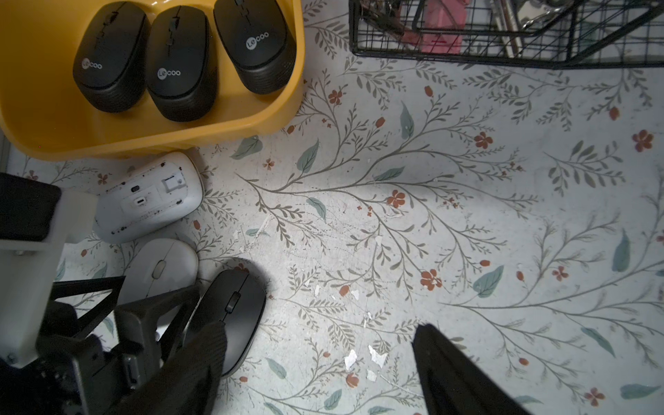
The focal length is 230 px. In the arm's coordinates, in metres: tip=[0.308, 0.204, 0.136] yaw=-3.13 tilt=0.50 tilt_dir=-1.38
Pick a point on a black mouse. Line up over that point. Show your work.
Black mouse: pixel (181, 66)
Going straight down, the gripper lands at: (336, 264)
Offset right in the image ≈ -0.136 m
Offset up in the image ≈ 0.164 m
Image right, in the arm's axes = (cos(yaw), sin(yaw)) = (cos(-3.13), sin(-3.13)) = (-1.000, -0.012)
Image up, in the arm's axes = (-sin(yaw), cos(yaw)) = (0.012, -1.000)
Move = offset right × image right + offset up × image up = -0.136 × (-1.000, -0.012) + 0.164 × (0.012, -1.000) = (0.138, -0.162) m
Target = tip + move = (0.308, 0.204) + (0.138, -0.162) = (0.446, 0.042) m
Length of the move = √(0.138² + (-0.162)²) = 0.213 m
Lined up to begin with (within 0.02 m)? 0.213 ≥ 0.02, so no
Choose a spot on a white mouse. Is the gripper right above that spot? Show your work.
White mouse: pixel (162, 270)
Going straight down, the gripper lands at: (336, 264)
Offset right in the image ≈ -0.158 m
Offset up in the image ≈ -0.005 m
Image right, in the arm's axes = (cos(yaw), sin(yaw)) = (cos(-3.13), sin(-3.13)) = (-1.000, -0.012)
Image up, in the arm's axes = (-sin(yaw), cos(yaw)) = (0.012, -1.000)
Move = offset right × image right + offset up × image up = -0.158 × (-1.000, -0.012) + (-0.005) × (0.012, -1.000) = (0.158, 0.007) m
Target = tip + move = (0.308, 0.204) + (0.158, 0.007) = (0.466, 0.211) m
Length of the move = √(0.158² + 0.007²) = 0.158 m
Lined up (within 0.02 m)? 0.158 ≥ 0.02, so no
